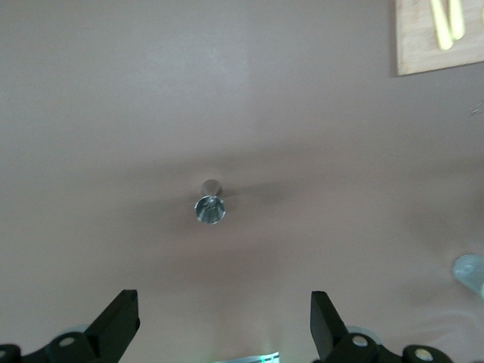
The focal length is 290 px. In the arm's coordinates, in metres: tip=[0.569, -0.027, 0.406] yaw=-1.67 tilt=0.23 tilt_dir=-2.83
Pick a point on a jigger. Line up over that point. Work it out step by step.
Jigger: at (209, 205)
Spot straight below the gripper: (218, 153)
Error right in the picture ≈ -0.017 m
Error up in the picture ≈ -0.062 m
Picture right, in the arm's axes = (cos(yaw), sin(yaw)) = (cos(-1.67), sin(-1.67)) = (-0.099, -0.995)
Picture up, in the arm's axes = (-sin(yaw), cos(yaw)) = (0.995, -0.099)
Move = error right · picture right + error up · picture up = -0.017 · (-0.099, -0.995) + (-0.062) · (0.995, -0.099) = (-0.060, 0.023) m
New position = tip + move = (0.569, -0.027) + (-0.060, 0.023) = (0.509, -0.004) m
Distance to move = √((-0.060)² + 0.023²) = 0.064 m
Lined up before the move (within 0.02 m)? 0.064 ≥ 0.02, so no
